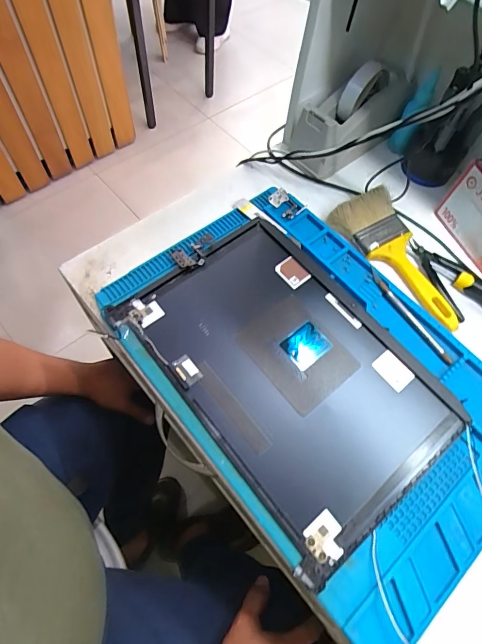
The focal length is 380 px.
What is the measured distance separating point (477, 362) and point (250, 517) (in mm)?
323

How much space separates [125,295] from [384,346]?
0.327 metres

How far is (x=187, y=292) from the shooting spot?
0.483m

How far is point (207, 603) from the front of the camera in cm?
48.9

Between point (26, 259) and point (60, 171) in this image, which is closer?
point (26, 259)

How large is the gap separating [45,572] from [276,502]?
0.211m

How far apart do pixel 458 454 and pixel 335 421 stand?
138 millimetres

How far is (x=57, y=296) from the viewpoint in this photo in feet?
4.881

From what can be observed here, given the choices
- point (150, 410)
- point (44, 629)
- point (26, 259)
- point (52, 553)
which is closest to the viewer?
point (44, 629)

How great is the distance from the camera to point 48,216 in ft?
5.335

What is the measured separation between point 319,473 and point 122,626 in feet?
1.056

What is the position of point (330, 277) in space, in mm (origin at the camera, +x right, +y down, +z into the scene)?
(119, -59, 501)

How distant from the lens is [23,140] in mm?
1555

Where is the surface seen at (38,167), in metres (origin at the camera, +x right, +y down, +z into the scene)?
(-0.884, -0.673, 1.634)

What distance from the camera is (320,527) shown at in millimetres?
371

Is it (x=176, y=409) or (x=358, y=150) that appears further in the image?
(x=358, y=150)

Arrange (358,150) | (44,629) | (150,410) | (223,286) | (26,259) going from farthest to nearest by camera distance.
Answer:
(26,259), (150,410), (358,150), (223,286), (44,629)

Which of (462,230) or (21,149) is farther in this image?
(21,149)

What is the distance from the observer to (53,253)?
5.099 ft

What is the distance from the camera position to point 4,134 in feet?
4.835

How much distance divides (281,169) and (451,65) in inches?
10.38

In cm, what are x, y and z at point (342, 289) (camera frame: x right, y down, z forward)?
(13.1, -4.2, 49.1)

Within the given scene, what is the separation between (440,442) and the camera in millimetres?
409
